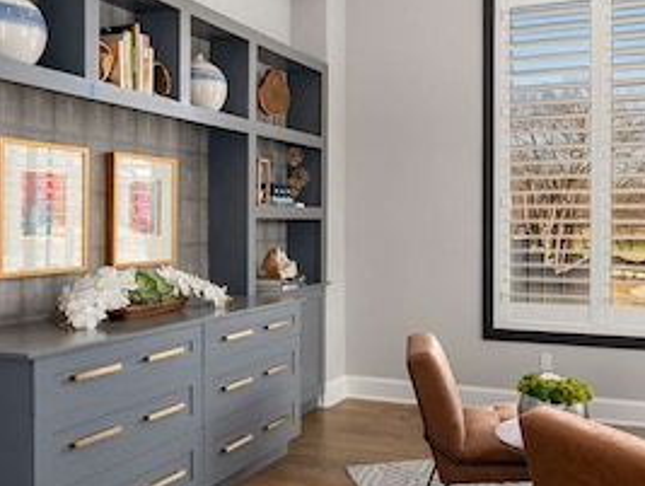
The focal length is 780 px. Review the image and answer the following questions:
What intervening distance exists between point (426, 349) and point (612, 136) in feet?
8.02

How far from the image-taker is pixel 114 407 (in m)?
3.04

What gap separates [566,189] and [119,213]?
281 centimetres

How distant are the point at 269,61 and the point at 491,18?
1528 millimetres

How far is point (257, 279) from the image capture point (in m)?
4.93

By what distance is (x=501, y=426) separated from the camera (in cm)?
303

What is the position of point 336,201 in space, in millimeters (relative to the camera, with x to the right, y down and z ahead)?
(116, -298, 5553)

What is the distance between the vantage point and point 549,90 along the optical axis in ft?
16.4

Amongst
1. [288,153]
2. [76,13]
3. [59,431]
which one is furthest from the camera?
[288,153]

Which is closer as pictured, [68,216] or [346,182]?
[68,216]

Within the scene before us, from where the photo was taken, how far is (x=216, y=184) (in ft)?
15.1

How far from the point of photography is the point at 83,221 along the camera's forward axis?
3651 millimetres

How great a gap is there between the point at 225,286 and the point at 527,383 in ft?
6.99

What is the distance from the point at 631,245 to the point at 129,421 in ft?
10.7

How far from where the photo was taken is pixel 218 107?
4305 mm

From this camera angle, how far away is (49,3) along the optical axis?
3396mm

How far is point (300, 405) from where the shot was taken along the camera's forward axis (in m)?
4.88

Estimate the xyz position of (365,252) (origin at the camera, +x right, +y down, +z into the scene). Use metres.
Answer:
(0.33, 0.06, 5.59)

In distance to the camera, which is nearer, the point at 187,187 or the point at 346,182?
the point at 187,187

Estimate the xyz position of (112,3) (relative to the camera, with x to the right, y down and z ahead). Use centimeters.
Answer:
(-102, -118, 387)

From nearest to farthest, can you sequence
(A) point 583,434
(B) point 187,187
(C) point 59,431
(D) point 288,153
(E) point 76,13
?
(A) point 583,434 → (C) point 59,431 → (E) point 76,13 → (B) point 187,187 → (D) point 288,153

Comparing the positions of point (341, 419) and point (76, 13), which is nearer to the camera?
point (76, 13)

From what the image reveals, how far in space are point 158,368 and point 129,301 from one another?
0.37 m
